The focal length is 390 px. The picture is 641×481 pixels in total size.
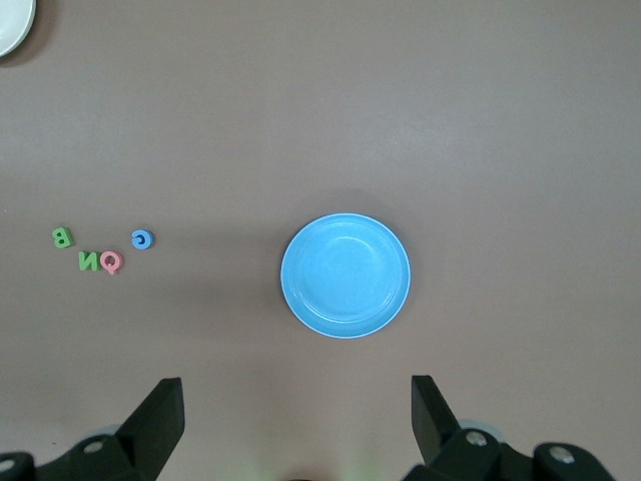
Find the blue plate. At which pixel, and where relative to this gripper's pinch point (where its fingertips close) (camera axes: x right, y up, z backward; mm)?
(345, 276), offset (46, 6, -450)

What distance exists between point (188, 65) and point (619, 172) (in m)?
0.665

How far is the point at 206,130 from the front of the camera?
59.2 cm

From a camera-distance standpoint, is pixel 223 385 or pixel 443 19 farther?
pixel 223 385

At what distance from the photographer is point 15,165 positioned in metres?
0.615

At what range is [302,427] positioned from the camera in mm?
665

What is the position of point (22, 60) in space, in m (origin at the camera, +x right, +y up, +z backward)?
(-0.460, 0.278, -0.589)

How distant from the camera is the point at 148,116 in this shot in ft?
1.946

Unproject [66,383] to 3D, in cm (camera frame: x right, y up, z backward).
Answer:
(-44.9, -24.7, -67.2)

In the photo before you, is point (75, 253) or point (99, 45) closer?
point (99, 45)

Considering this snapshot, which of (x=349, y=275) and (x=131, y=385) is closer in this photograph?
(x=349, y=275)

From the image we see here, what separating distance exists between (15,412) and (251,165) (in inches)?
24.20

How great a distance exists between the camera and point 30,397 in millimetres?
680

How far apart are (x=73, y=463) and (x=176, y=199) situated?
554 mm

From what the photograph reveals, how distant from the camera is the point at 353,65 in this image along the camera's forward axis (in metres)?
0.567

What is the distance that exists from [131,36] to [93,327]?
47.1 cm

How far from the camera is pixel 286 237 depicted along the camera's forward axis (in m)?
0.613

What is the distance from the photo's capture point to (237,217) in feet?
2.008
